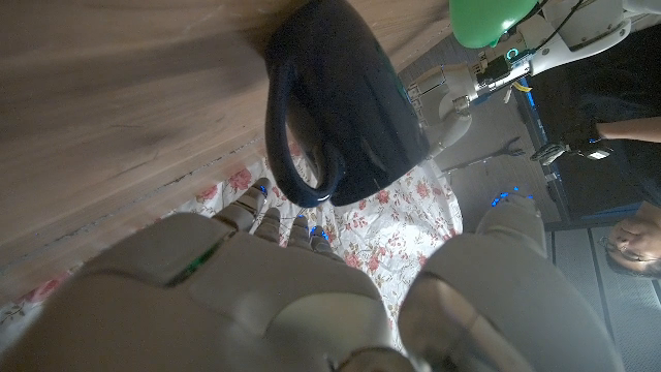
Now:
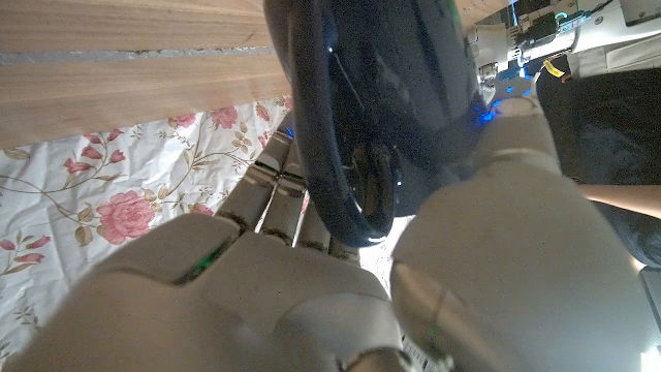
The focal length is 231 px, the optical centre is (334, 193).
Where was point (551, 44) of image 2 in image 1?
[509, 76]
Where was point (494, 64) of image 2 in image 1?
[465, 96]
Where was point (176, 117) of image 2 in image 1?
[201, 193]
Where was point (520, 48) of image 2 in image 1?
[483, 83]
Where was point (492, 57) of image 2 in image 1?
[462, 91]
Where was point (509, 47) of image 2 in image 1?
[474, 82]
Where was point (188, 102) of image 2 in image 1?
[211, 182]
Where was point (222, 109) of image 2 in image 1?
[237, 173]
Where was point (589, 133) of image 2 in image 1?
[587, 103]
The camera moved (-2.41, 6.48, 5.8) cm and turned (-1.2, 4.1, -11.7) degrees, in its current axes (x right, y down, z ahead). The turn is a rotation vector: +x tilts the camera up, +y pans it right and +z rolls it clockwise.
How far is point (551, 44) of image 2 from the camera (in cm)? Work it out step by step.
In image 1: (509, 76)
Lens distortion: small, but non-square pixels can throw off triangulation
Depth by eye ~ 30.5 cm
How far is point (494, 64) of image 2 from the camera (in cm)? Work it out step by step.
In image 1: (465, 96)
Lens distortion: small, but non-square pixels can throw off triangulation
Depth by eye ~ 35.2 cm
